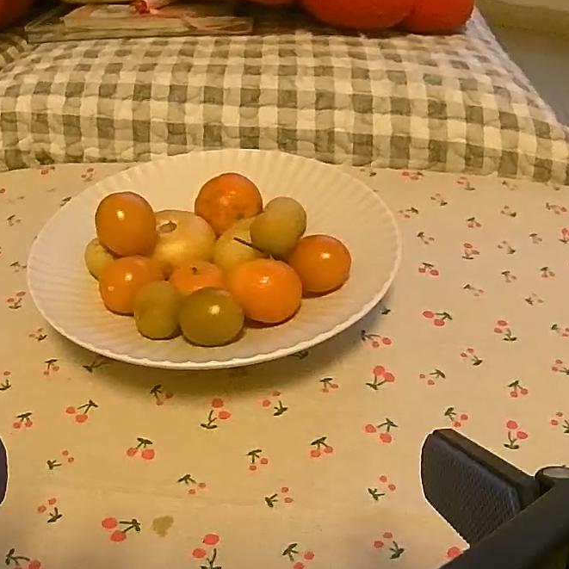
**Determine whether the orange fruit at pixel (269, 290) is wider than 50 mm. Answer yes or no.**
No.

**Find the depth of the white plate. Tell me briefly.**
About 387 mm.

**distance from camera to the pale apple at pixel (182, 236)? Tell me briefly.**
Approximately 363 mm.

